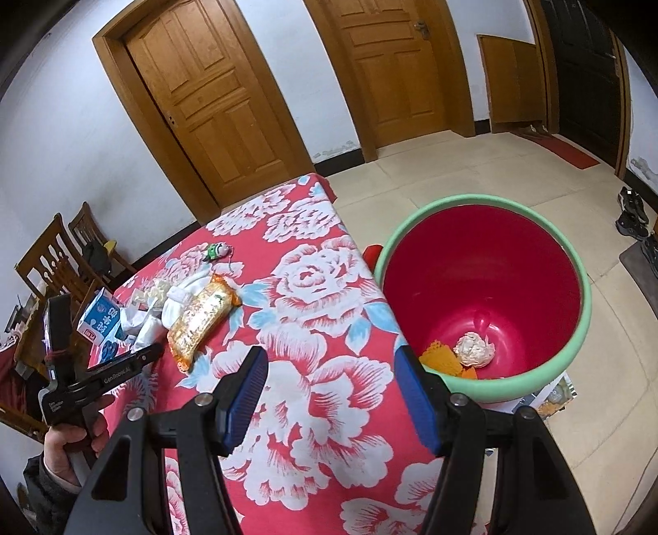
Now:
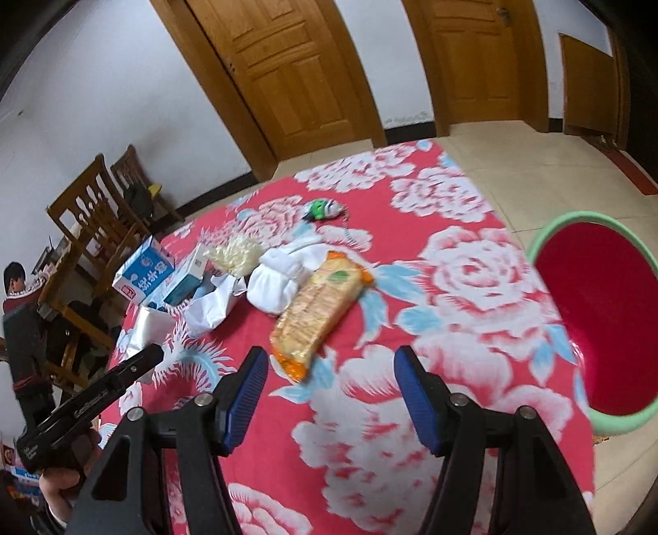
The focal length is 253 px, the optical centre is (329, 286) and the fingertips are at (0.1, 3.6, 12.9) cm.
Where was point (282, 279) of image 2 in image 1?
[180, 307]
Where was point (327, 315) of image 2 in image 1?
[205, 325]
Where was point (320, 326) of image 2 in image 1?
[200, 333]
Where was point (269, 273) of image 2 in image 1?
[173, 304]
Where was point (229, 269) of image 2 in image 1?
[152, 305]
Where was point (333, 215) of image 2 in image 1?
[222, 254]
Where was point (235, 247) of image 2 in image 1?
[155, 289]
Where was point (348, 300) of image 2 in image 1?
[221, 313]
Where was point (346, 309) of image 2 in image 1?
[221, 320]
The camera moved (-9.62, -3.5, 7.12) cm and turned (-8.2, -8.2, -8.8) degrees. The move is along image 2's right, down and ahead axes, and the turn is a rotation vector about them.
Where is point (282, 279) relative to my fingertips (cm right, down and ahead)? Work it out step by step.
In image 1: (180, 307)
Lens distortion: too large to triangulate
Depth by eye ≈ 20.8 cm
Right of the camera = (x - centre x) × depth / focal length = (282 - 329) × 20.8 / 253 = -3.9 cm
Down from the camera = (y - centre y) × depth / focal length = (279 - 286) × 20.8 / 253 = -0.6 cm
From the fingertips = (right, down, depth) - fingertips = (-3.9, -0.6, 20.8) - (0.1, 3.6, 12.9) = (-4.0, -4.2, 7.9) cm
Between the fingers? no
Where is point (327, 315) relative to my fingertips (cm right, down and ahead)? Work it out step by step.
In image 1: (205, 325)
Lens distortion: too large to triangulate
Depth by eye ≈ 18.2 cm
Right of the camera = (x - centre x) × depth / focal length = (327 - 329) × 18.2 / 253 = -0.1 cm
Down from the camera = (y - centre y) × depth / focal length = (315 - 286) × 18.2 / 253 = 2.1 cm
From the fingertips = (right, down, depth) - fingertips = (-0.1, 2.1, 18.2) - (0.1, 3.6, 12.9) = (-0.2, -1.5, 5.3) cm
Between the fingers? no
